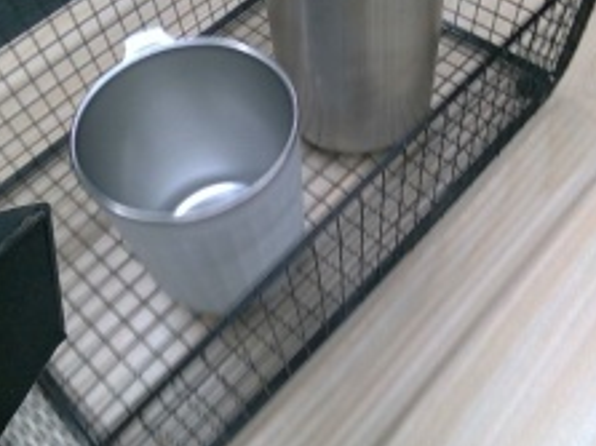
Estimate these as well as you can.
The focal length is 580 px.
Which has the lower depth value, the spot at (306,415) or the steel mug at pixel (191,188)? The spot at (306,415)
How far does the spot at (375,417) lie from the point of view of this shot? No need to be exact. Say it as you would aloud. Twenty-six centimetres
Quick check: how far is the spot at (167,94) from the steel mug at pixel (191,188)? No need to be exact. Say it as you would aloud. Six centimetres
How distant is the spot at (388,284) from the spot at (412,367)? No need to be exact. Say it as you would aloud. Four centimetres
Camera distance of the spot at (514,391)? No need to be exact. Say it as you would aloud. Twenty-six centimetres
